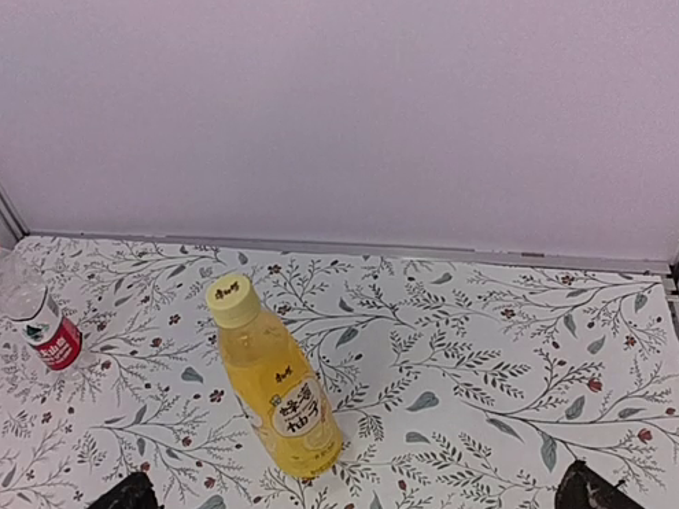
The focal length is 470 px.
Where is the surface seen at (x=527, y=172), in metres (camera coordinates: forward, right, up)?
(0.494, 0.212, 0.093)

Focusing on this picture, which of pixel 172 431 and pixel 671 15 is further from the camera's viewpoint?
pixel 172 431

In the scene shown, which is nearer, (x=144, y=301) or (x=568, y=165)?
(x=568, y=165)

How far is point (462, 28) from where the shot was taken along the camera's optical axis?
1.337 ft

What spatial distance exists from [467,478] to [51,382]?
514 mm

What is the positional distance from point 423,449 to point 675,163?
16.31 inches

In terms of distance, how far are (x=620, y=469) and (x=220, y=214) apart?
592mm

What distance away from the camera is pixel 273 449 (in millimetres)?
354

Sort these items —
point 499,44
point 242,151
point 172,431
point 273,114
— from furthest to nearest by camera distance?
point 242,151 → point 273,114 → point 172,431 → point 499,44

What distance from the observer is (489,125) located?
0.470 m

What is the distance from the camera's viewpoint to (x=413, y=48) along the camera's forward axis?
1.429 ft

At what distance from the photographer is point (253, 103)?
52.7 centimetres

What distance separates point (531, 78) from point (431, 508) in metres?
0.415

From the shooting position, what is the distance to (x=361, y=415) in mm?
433

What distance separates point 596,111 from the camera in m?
0.423

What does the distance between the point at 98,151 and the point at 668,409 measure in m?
0.810

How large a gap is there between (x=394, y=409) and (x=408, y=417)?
0.016m

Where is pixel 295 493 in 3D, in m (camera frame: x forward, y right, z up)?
(0.381, -0.040, -0.213)

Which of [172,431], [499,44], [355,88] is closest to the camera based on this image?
[499,44]

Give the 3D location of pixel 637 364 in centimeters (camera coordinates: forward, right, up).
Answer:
(40.7, 30.7, -11.3)

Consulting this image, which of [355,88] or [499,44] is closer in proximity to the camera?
[499,44]

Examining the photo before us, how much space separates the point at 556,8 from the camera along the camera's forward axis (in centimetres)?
36.7

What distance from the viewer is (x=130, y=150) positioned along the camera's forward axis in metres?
0.626
